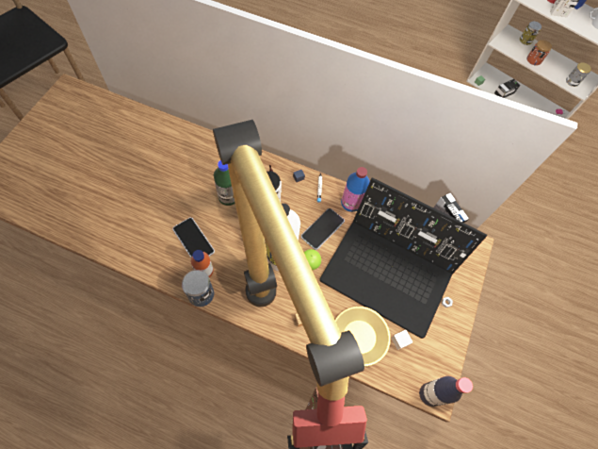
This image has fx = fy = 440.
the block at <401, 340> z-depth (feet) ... 4
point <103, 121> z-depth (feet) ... 5
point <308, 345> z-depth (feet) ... 2
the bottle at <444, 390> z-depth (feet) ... 3
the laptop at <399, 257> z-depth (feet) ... 4
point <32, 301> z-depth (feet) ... 7
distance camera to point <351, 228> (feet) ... 4
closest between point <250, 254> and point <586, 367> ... point <250, 254>
